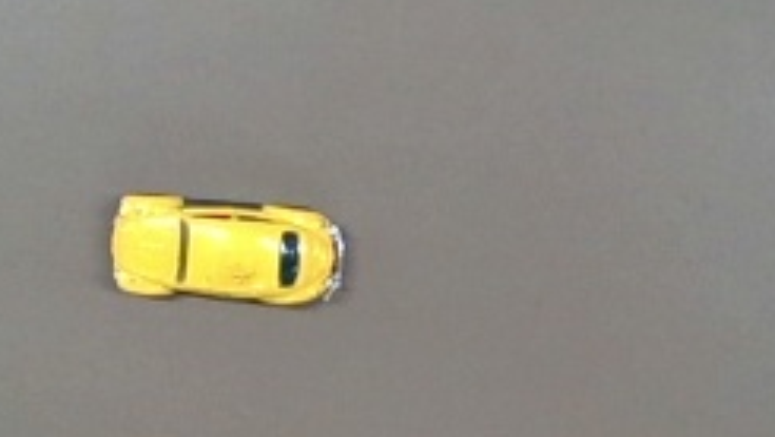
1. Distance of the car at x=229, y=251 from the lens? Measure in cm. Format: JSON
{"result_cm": 56.3}
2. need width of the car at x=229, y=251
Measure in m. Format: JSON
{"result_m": 0.044}
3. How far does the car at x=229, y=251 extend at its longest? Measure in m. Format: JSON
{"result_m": 0.109}
